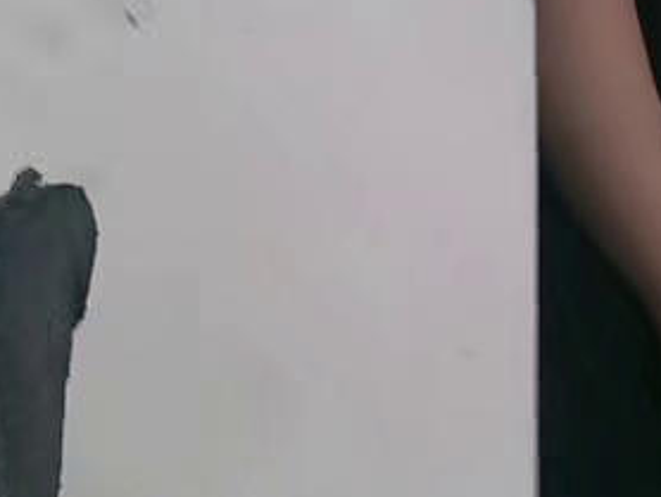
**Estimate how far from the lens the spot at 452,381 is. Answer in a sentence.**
The depth is 24.3 cm.

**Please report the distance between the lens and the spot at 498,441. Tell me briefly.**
About 24.3 cm.

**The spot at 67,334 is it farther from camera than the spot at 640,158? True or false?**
False.

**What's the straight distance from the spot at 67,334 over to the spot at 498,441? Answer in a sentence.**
That's roughly 16.8 cm.

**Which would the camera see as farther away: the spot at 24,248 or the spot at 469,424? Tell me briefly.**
the spot at 469,424

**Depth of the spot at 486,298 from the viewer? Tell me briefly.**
About 26.7 cm from the camera.

